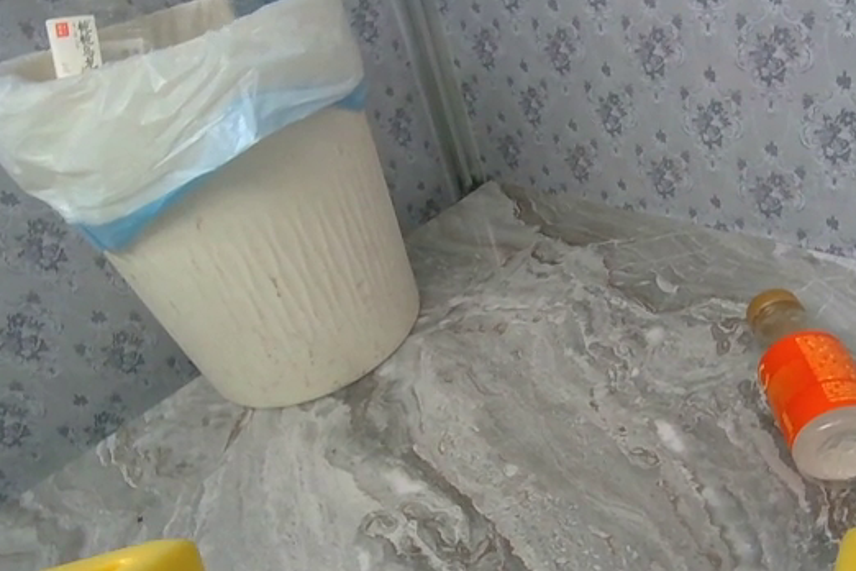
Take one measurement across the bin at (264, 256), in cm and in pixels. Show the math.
True span: about 37.0 cm
Opposite edges: (146, 17), (273, 405)
Apparent span = sqrt((273 - 146)^2 + (405 - 17)^2) = 408 px
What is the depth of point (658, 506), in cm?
40.6
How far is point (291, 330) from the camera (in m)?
0.522
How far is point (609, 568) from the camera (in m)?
0.380
